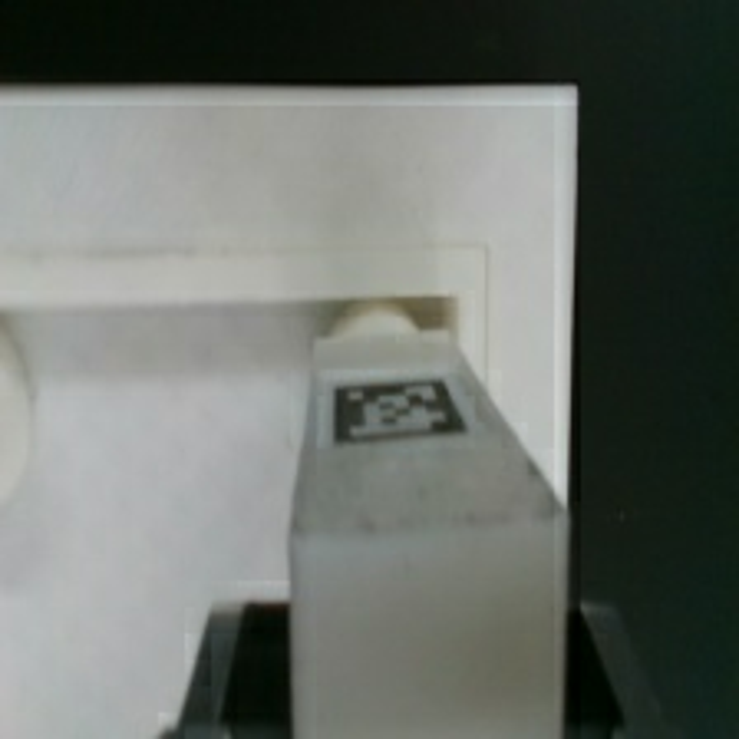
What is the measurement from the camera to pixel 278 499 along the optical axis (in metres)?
0.155

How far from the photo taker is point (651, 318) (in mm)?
155

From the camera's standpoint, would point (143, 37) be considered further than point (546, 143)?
Yes

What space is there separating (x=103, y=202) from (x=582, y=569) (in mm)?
145

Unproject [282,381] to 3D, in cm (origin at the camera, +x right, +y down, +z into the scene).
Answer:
(-2.7, 0.3, 15.1)

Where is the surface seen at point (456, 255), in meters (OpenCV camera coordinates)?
(0.019, -0.014, 0.121)

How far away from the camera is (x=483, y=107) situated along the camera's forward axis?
11.7 cm

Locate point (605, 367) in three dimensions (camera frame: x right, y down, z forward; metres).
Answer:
(0.069, 0.001, 0.156)

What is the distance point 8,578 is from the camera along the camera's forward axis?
0.155m

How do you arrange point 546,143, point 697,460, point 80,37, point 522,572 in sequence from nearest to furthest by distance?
point 522,572, point 546,143, point 80,37, point 697,460

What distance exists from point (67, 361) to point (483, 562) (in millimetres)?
132

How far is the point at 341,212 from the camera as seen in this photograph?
11.9 cm

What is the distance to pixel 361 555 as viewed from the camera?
0.200ft

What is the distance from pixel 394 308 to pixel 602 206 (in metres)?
0.068

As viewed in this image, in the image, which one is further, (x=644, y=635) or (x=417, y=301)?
(x=644, y=635)

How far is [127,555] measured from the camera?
0.156 metres

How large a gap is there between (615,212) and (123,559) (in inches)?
6.10

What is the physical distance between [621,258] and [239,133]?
0.109m

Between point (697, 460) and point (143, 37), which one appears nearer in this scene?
point (143, 37)

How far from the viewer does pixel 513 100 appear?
0.118 meters

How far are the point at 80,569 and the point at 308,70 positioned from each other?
106mm

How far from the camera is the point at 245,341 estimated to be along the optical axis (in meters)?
0.150

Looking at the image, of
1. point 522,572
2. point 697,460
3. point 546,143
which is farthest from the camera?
point 697,460
